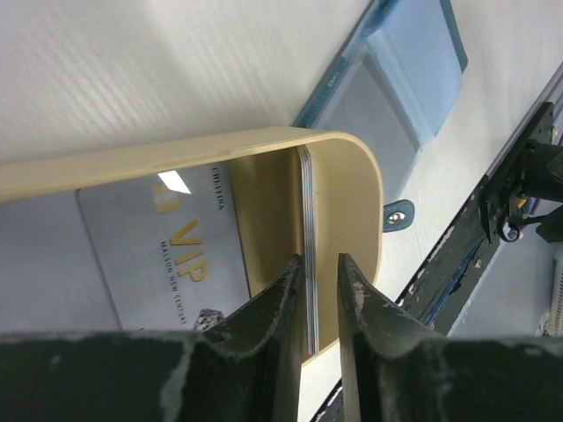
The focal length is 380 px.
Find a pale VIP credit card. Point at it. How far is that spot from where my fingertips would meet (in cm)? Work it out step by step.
Where the fingertips would meet: at (320, 260), depth ≈ 14.9 cm
Pale VIP credit card: at (159, 219), depth ≈ 13.5 cm
Forward = object depth - fingertip depth = 13.5 - 14.9 = -1.4 cm
Right of the fingertips ≈ -5.7 cm
Down from the fingertips ≈ -1.6 cm
Total distance = √(forward² + right² + down²) = √((-1.4)² + (-5.7)² + (-1.6)²) = 6.1 cm
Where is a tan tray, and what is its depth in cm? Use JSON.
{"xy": [79, 175], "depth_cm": 9.4}
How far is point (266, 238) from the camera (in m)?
0.17
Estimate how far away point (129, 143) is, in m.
0.14
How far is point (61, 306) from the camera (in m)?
0.12
